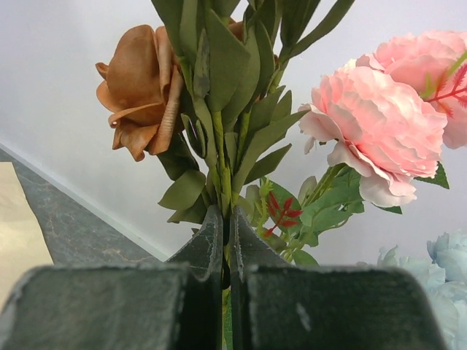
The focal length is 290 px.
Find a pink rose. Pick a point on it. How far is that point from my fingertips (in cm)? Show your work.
Where the fingertips would meet: at (228, 215), depth ≈ 14.9 cm
Pink rose: at (387, 131), depth ≈ 12.8 cm
Ahead = object depth − fingertip depth = 12.8 − 14.9 = -2.1 cm
Right of the fingertips ≈ 7.2 cm
Down from the fingertips ≈ -4.1 cm
Total distance = √(ahead² + right² + down²) = √((-2.1)² + 7.2² + (-4.1)²) = 8.5 cm
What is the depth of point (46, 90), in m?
0.62
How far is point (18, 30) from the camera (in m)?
0.58
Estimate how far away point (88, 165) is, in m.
0.66
